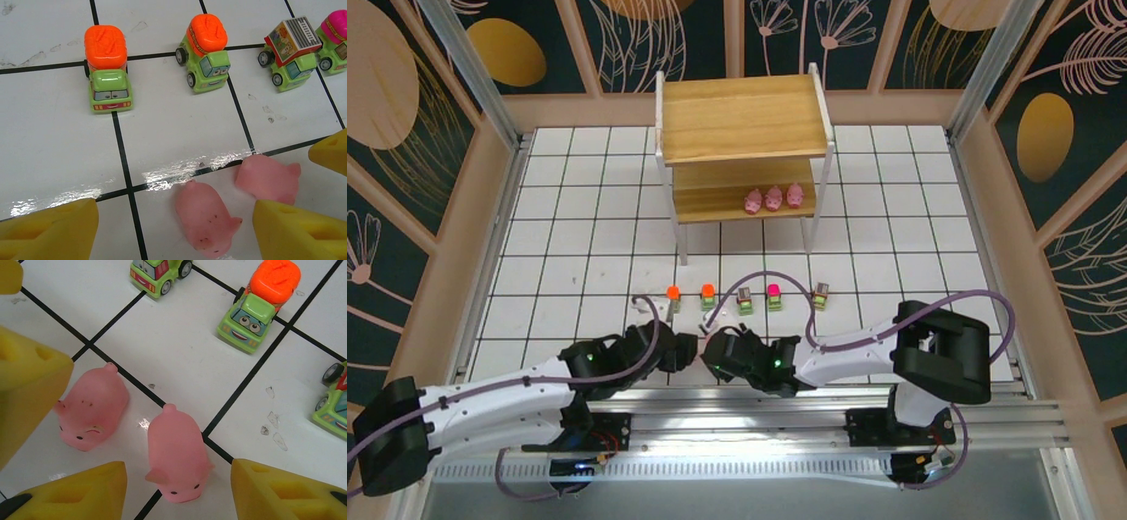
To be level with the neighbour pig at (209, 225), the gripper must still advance 1.8 cm.
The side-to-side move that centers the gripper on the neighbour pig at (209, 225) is 2.0 cm to the right.
